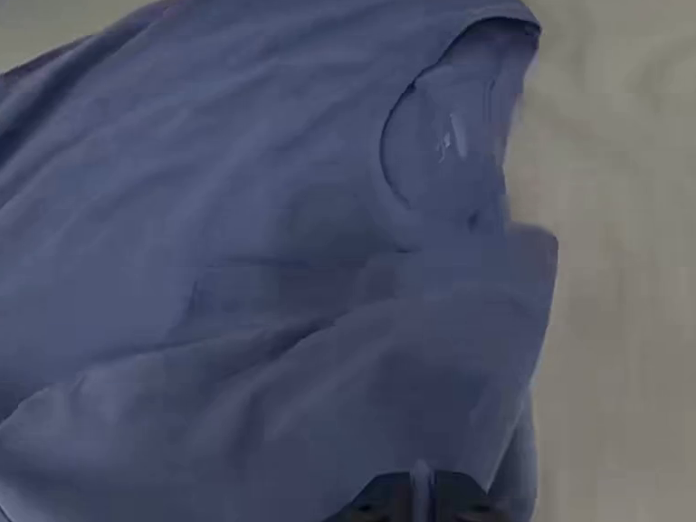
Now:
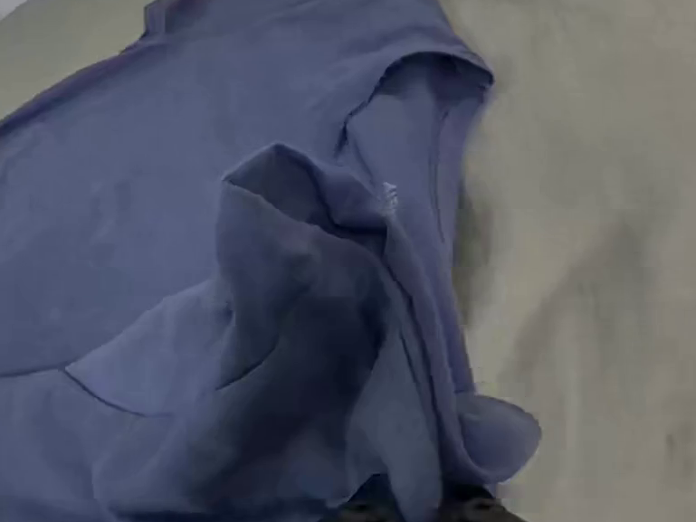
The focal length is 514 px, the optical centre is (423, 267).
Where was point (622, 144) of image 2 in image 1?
out of view
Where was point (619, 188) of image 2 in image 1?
out of view
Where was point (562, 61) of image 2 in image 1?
[674, 307]
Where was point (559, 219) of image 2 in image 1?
out of view
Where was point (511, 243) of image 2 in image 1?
out of view
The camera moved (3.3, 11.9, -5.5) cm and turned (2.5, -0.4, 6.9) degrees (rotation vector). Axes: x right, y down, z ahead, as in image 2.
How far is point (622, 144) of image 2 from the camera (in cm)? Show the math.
Same point in image 1: out of view, so can't triangulate
Depth ~ 21.0 cm
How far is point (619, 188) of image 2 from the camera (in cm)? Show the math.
Same point in image 1: out of view, so can't triangulate
Depth ~ 19.9 cm
